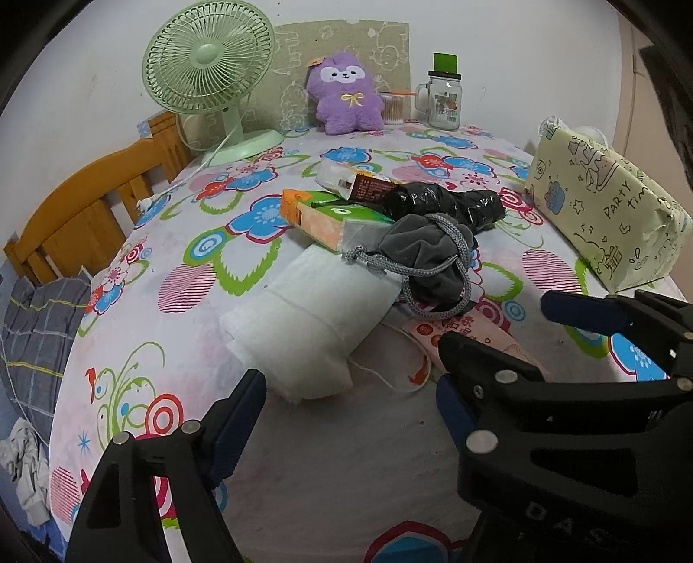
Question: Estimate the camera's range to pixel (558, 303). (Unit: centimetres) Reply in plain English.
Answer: The depth of pixel (558, 303) is 11.9 centimeters.

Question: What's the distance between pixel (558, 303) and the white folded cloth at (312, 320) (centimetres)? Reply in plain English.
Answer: The estimated distance from the white folded cloth at (312, 320) to pixel (558, 303) is 13.8 centimeters.

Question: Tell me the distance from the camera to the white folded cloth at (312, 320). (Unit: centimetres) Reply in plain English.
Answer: The white folded cloth at (312, 320) has a depth from the camera of 12.1 centimeters.

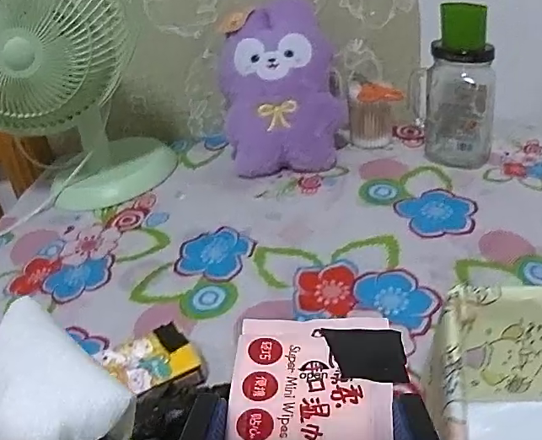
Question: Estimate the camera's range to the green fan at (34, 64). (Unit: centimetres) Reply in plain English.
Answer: The depth of the green fan at (34, 64) is 47.0 centimeters.

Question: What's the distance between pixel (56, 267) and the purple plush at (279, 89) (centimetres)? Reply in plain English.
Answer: The estimated distance from the purple plush at (279, 89) to pixel (56, 267) is 31.2 centimeters.

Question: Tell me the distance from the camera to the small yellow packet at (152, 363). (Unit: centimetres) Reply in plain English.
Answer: The small yellow packet at (152, 363) has a depth from the camera of 34.4 centimeters.

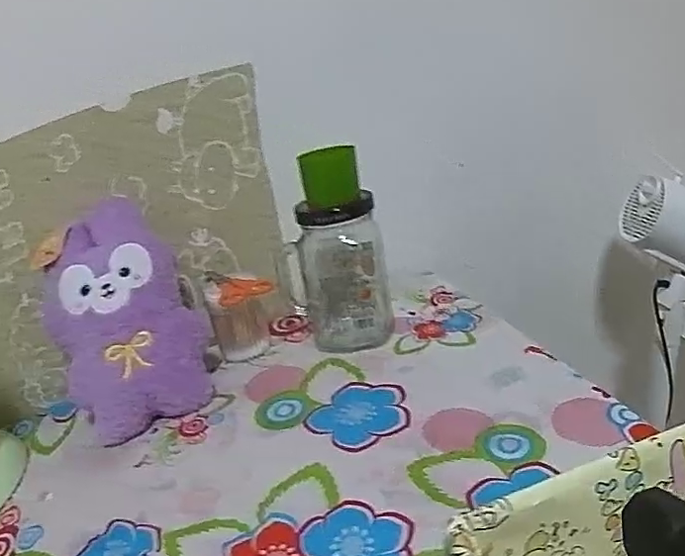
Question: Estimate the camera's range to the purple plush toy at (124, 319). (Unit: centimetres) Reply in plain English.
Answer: The depth of the purple plush toy at (124, 319) is 52.0 centimeters.

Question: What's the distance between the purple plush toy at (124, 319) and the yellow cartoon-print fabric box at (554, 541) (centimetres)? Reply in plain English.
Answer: The estimated distance from the yellow cartoon-print fabric box at (554, 541) to the purple plush toy at (124, 319) is 41.3 centimeters.

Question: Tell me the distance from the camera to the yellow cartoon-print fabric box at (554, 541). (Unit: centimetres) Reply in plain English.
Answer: The yellow cartoon-print fabric box at (554, 541) has a depth from the camera of 23.5 centimeters.

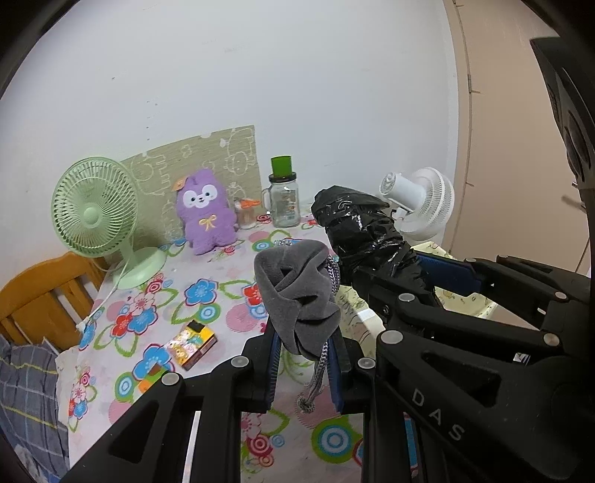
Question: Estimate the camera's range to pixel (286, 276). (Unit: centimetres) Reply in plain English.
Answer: The depth of pixel (286, 276) is 9.2 centimeters.

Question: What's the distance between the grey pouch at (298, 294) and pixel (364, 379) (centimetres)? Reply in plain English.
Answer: The estimated distance from pixel (364, 379) to the grey pouch at (298, 294) is 4.2 centimeters.

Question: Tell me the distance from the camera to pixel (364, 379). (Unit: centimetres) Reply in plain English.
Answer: Pixel (364, 379) has a depth from the camera of 6.5 centimeters.

